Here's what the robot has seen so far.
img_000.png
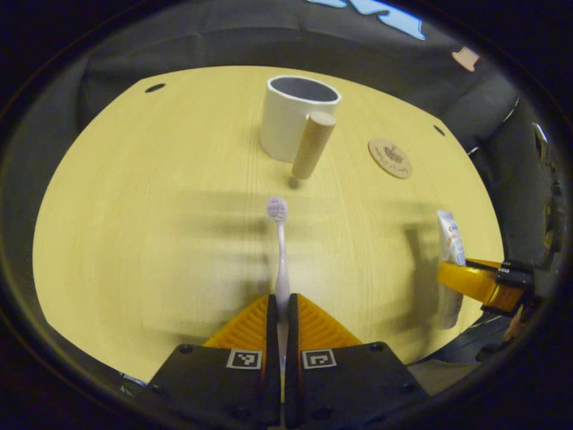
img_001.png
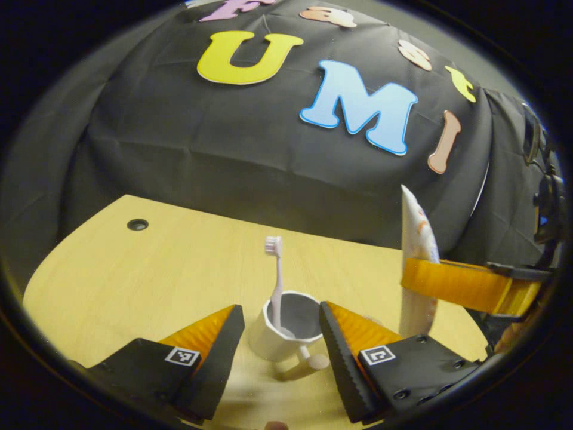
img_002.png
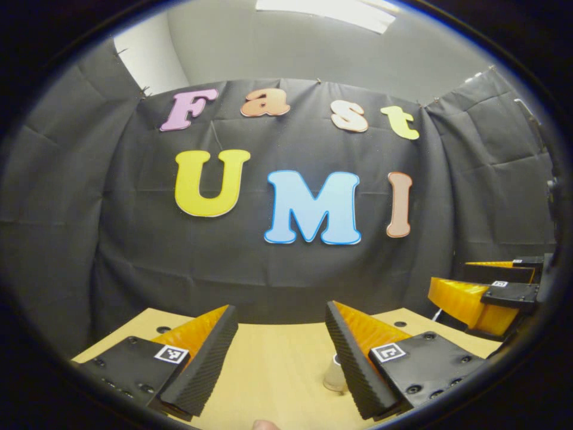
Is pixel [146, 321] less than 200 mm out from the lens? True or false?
False.
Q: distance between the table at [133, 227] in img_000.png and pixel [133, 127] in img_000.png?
As the crow flies, the table at [133, 227] in img_000.png to pixel [133, 127] in img_000.png is 228 mm.
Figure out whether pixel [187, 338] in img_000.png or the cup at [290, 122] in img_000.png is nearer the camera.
Weighing the cup at [290, 122] in img_000.png against pixel [187, 338] in img_000.png for camera distance, the nearer is pixel [187, 338] in img_000.png.
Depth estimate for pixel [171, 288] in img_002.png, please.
Pixel [171, 288] in img_002.png sits 551 mm from the camera.
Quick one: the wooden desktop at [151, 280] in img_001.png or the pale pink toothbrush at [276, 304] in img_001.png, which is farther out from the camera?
Of the pale pink toothbrush at [276, 304] in img_001.png and the wooden desktop at [151, 280] in img_001.png, the camera is farther from the wooden desktop.
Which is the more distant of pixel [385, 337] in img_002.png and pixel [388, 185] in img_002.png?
Between pixel [385, 337] in img_002.png and pixel [388, 185] in img_002.png, the object deeper in the scene is pixel [388, 185] in img_002.png.
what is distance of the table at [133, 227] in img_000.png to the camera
The z-distance from the camera to the table at [133, 227] in img_000.png is 159 mm.
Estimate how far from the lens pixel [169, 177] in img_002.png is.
Pixel [169, 177] in img_002.png has a depth from the camera of 591 mm.
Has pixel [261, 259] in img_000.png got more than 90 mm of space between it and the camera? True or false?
True.
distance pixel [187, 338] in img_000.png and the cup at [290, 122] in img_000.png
The distance separating pixel [187, 338] in img_000.png and the cup at [290, 122] in img_000.png is roughly 263 mm.
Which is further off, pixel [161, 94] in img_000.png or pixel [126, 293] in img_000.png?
Of pixel [161, 94] in img_000.png and pixel [126, 293] in img_000.png, the one with the larger depth is pixel [161, 94] in img_000.png.
